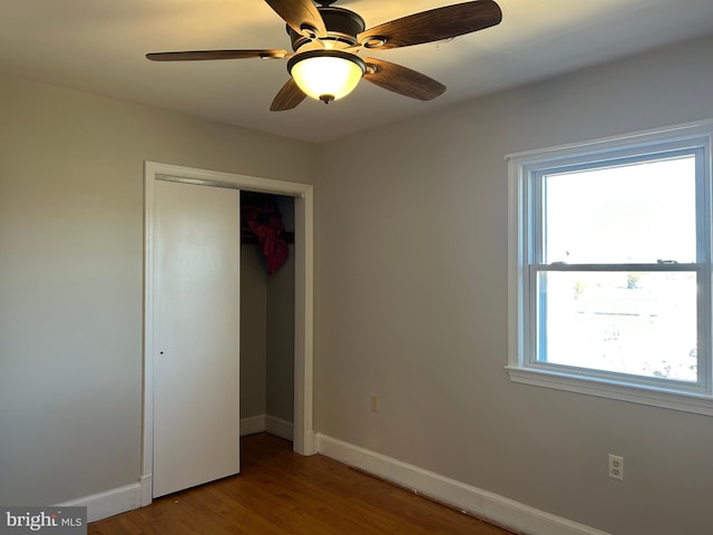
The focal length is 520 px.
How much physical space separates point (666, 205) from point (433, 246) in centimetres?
134

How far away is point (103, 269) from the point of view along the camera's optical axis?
3119 millimetres

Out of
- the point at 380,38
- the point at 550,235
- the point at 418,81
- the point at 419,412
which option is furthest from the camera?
the point at 419,412

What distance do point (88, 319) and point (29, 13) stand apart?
5.43ft

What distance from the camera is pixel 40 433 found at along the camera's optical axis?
289 cm

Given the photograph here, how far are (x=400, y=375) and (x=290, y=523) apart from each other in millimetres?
1172

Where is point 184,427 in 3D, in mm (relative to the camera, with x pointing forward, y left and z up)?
(3500, 1165, -1082)

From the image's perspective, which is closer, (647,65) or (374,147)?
(647,65)

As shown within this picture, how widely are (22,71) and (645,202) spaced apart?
3.31m

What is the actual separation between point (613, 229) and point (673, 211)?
29 cm

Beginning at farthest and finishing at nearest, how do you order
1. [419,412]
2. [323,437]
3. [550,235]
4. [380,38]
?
[323,437]
[419,412]
[550,235]
[380,38]

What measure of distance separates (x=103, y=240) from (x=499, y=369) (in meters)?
2.50

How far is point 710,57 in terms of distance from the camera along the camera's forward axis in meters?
2.32

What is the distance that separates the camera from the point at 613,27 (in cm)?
224

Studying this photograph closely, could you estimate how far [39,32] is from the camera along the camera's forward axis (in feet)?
7.54

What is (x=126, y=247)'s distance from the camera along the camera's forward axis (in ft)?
10.5

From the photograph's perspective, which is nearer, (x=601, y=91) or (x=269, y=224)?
(x=601, y=91)

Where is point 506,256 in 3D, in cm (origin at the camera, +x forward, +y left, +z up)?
(302, -88, 6)

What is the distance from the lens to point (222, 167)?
3668mm

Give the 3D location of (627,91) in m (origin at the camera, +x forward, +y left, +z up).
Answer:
(2.57, -1.35, 0.87)

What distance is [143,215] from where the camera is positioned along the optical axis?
3.29 meters

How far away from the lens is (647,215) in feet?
8.47
